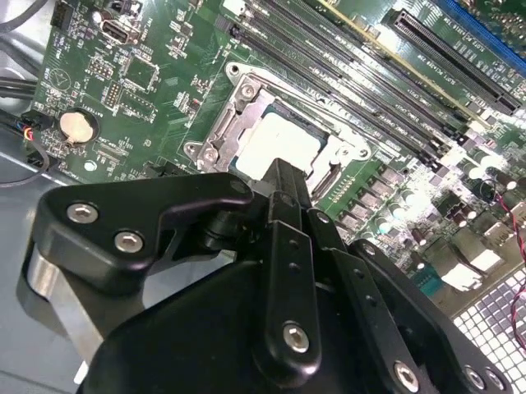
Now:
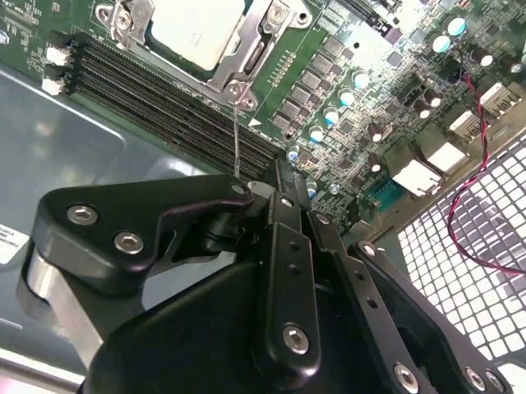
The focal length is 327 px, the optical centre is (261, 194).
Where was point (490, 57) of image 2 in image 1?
[514, 183]
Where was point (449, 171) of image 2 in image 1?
[488, 270]
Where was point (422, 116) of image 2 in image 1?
[460, 225]
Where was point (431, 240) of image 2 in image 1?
[483, 335]
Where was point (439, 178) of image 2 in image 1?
[479, 276]
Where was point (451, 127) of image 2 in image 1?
[485, 233]
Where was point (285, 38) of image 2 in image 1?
[349, 167]
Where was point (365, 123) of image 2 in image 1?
[409, 228]
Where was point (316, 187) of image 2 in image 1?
hidden
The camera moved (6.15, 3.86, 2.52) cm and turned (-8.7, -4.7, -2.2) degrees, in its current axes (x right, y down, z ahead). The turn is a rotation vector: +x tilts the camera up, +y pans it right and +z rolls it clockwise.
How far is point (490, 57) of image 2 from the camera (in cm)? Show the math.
Same point in image 1: (514, 183)
Lens distortion: small
With the camera's turn undone = (514, 183) rotated by (8.7, 4.7, 2.2) degrees = (566, 141)
Disparity in y = 141 − 57 = 84 px
Pixels from centre = 141 − 194 = -53 px
Depth = (focal length × move down − pixels from centre × move ahead) / disparity = (327 × 3.86 − (-53) × 2.52) / 84 = (1262.22 − (-133.56)) / 84 = 1395.78 / 84 = 16.6 cm
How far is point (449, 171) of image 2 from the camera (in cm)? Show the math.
Same point in image 1: (488, 270)
Lens distortion: small
With the camera's turn undone = (488, 270) rotated by (8.7, 4.7, 2.2) degrees = (521, 232)
Disparity in x = 521 − 449 = 72 px
Pixels from centre = 521 − 261 = 260 px
Depth = (focal length × move right − pixels from centre × move ahead) / disparity = (327 × 6.15 − 260 × 2.52) / 72 = (2011.05 − 655.2) / 72 = 1355.85 / 72 = 18.8 cm
